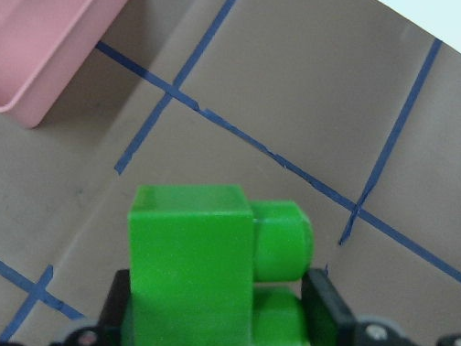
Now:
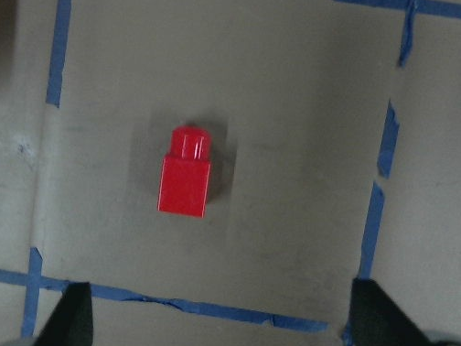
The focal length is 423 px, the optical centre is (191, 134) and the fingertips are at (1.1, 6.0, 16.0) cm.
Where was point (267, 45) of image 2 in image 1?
[266, 195]
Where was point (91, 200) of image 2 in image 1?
[109, 248]
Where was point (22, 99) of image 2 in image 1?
[99, 159]
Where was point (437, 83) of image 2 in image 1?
[358, 265]
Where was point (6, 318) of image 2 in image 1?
out of view
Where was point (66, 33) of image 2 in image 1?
[147, 132]
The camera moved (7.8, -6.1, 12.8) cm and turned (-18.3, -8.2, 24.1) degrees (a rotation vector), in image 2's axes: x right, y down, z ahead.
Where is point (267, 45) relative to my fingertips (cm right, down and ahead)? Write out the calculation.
Same point in image 1: (266, 195)
Lens distortion: small
Corrected for the turn = (266, 195) rotated by (18.3, 8.2, -24.1) degrees = (322, 11)
Shift in x = 322 - 267 = 55 px
Pixels from centre = 322 - 191 = 131 px
Depth = (focal length × move right - pixels from centre × move ahead) / shift = (423 × 7.8 - 131 × 12.8) / 55 = (3299.4 - 1676.8) / 55 = 1622.6 / 55 = 29.5 cm
Right of the camera = (x - centre x) × depth / focal length = (267 - 191) × 29.5 / 423 = 5.3 cm
Down from the camera = (y - centre y) × depth / focal length = (45 - 134) × 29.5 / 423 = -6.2 cm
From the fingertips = (right, down, depth) - fingertips = (5.3, -6.2, 29.5) - (1.1, 6.0, 16.0) = (4.2, -12.2, 13.5) cm
Would the fingertips close on that exact spot? no
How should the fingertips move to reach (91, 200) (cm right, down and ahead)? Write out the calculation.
Same point in image 1: (109, 248)
Lens distortion: small
Corrected for the turn = (109, 248) rotated by (18.3, 8.2, -24.1) degrees = (195, 123)
Shift in x = 195 - 91 = 104 px
Pixels from centre = 195 - 191 = 4 px
Depth = (focal length × move right - pixels from centre × move ahead) / shift = (423 × 7.8 - 4 × 12.8) / 104 = (3299.4 - 51.2) / 104 = 3248.2 / 104 = 31.2 cm
Right of the camera = (x - centre x) × depth / focal length = (91 - 191) × 31.2 / 423 = -7.4 cm
Down from the camera = (y - centre y) × depth / focal length = (200 - 134) × 31.2 / 423 = 4.9 cm
From the fingertips = (right, down, depth) - fingertips = (-7.4, 4.9, 31.2) - (1.1, 6.0, 16.0) = (-8.5, -1.1, 15.2) cm
Would the fingertips close on that exact spot? no
